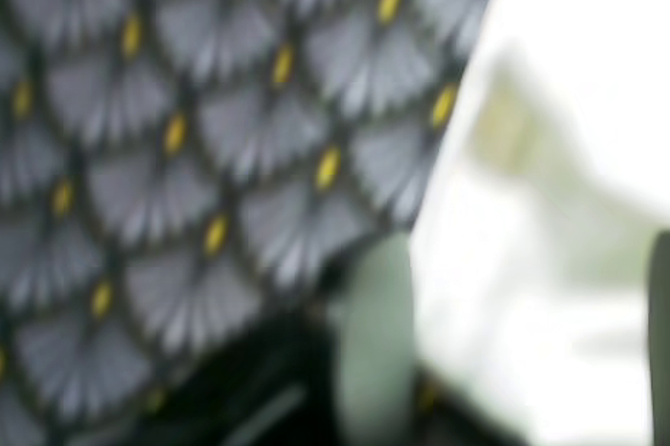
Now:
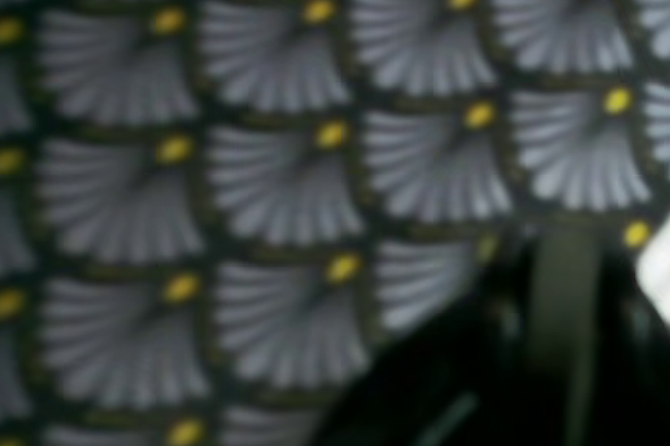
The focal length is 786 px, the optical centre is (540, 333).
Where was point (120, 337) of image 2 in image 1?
[145, 188]
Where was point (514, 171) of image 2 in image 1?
out of view
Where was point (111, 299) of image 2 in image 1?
[128, 166]
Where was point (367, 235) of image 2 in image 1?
[287, 42]
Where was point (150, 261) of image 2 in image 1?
[144, 129]
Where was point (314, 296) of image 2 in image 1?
[266, 102]
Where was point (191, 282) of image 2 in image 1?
[177, 130]
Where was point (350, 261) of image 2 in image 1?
[282, 66]
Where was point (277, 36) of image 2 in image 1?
out of view
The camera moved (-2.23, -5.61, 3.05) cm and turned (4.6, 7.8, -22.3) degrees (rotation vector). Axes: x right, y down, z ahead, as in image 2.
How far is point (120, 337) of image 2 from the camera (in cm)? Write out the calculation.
Same point in image 1: (145, 188)
Lens distortion: small
With the camera's turn undone = (145, 188) rotated by (-4.6, -7.8, 22.3) degrees = (93, 75)
Disparity in y = 75 - 337 = -262 px
Pixels from centre = 75 - 333 = -258 px
Depth = (focal length · move down - pixels from centre · move ahead) / disparity = (786 · (-5.61) - (-258) · 3.05) / (-262) = (-4409.46 - (-786.9)) / (-262) = -3622.56 / (-262) = 13.8 cm
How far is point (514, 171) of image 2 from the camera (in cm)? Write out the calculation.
Same point in image 1: out of view, so can't triangulate
Depth by eye ≈ 15.1 cm
